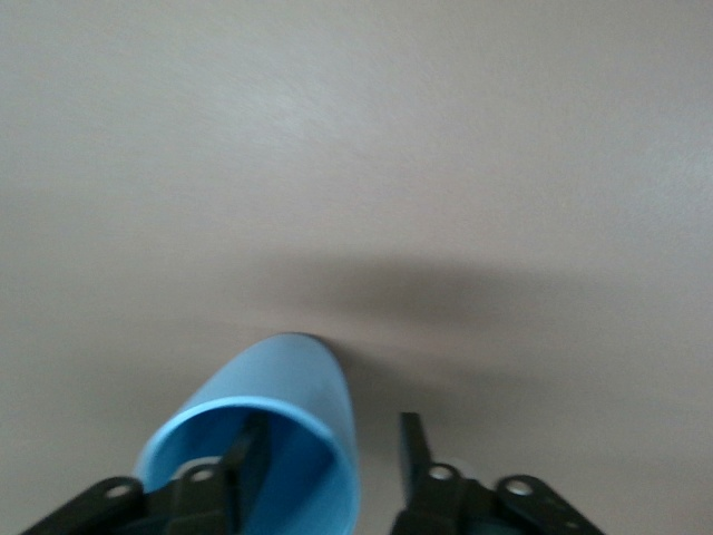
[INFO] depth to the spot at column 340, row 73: 22 cm
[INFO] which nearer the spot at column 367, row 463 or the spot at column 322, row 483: The spot at column 322, row 483
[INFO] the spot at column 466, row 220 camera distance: 24 cm
